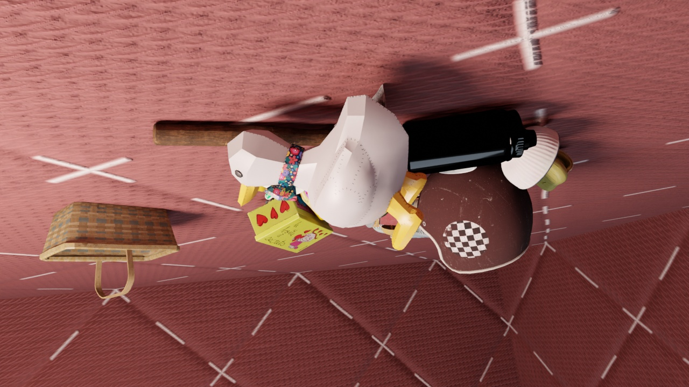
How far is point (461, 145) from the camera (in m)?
0.747
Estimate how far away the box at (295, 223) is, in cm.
119.5
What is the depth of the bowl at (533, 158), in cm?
88.3
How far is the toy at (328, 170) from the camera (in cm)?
64.8
